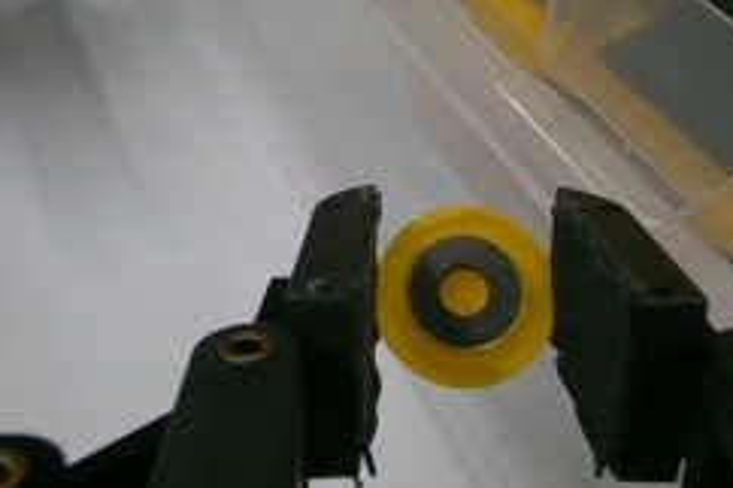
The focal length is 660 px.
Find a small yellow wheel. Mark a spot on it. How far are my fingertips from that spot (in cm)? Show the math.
Where the fingertips would meet: at (450, 229), depth ≈ 11.2 cm
Small yellow wheel: at (464, 274), depth ≈ 8.7 cm
Forward = object depth - fingertip depth = 8.7 - 11.2 = -2.5 cm
Right of the fingertips ≈ 0.0 cm
Down from the fingertips ≈ 0.4 cm
Straight-line distance = √(forward² + right² + down²) = √((-2.5)² + 0.0² + 0.4²) = 2.5 cm
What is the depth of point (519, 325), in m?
0.086
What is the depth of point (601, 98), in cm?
27.0
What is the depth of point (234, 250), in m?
0.267
